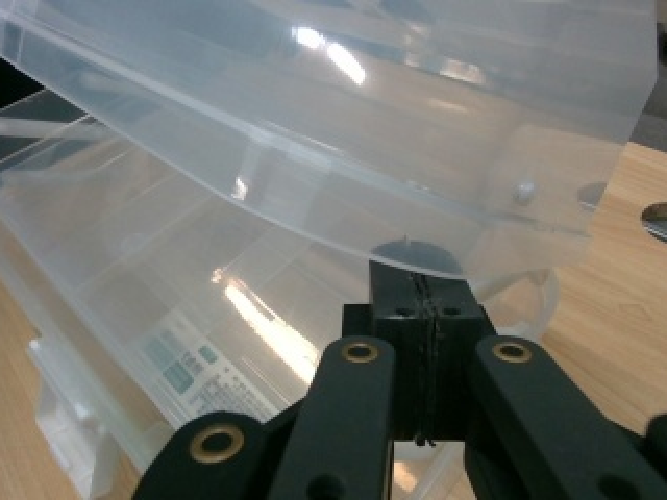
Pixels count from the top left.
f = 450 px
### How far is the spot at column 342, row 342 from where the picture was taken?
A. 12.6 inches B. 3.0 inches C. 6.2 inches D. 1.5 inches
B

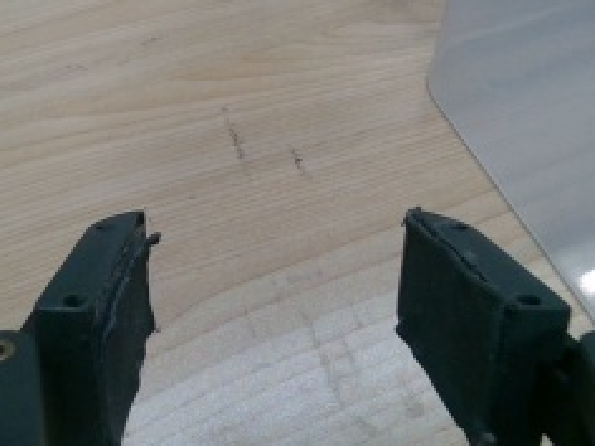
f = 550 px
### How far is the spot at column 86, row 429 from where the picture was taken?
A. 1.3 inches B. 2.8 inches C. 6.2 inches
B

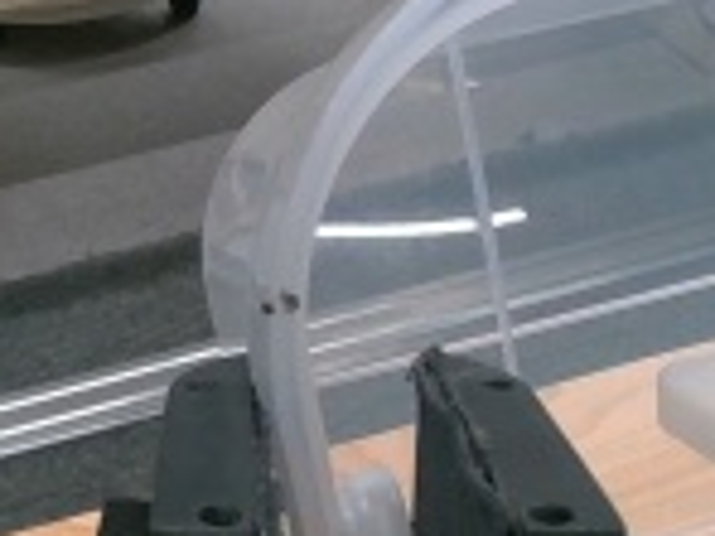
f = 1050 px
### How far is the spot at column 103, row 147 from where the picture was taken?
A. 94.4 inches B. 17.4 inches C. 30.6 inches D. 53.7 inches
D

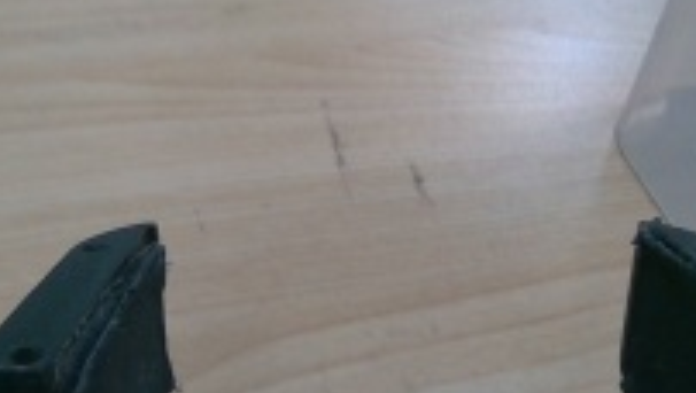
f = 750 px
### How far is the spot at column 515, row 239 from where the picture was taken?
A. 4.2 inches B. 8.3 inches C. 16.2 inches
B

